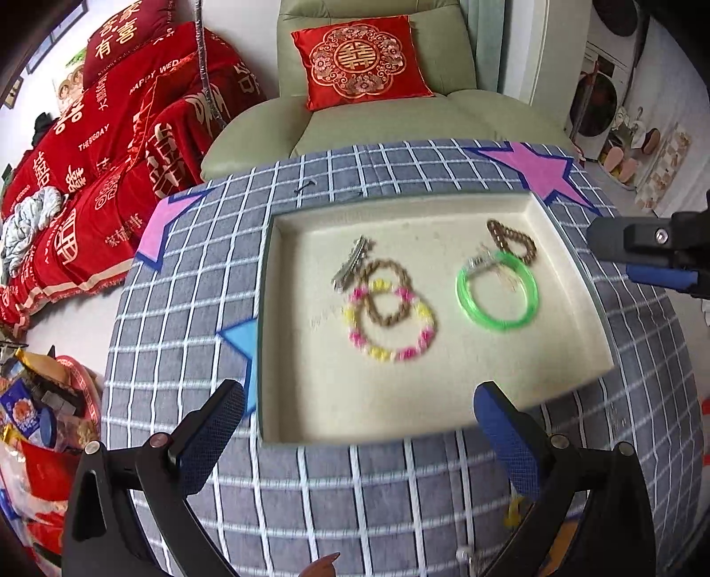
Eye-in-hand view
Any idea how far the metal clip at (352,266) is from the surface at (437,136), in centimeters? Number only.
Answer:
48.0
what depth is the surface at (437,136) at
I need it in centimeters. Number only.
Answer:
51.8
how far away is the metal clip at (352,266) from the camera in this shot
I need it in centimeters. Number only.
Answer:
24.0
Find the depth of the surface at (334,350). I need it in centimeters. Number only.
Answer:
21.2
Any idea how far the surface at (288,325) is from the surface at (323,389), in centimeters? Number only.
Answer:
6.2
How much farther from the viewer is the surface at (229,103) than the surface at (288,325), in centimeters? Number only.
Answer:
56.0
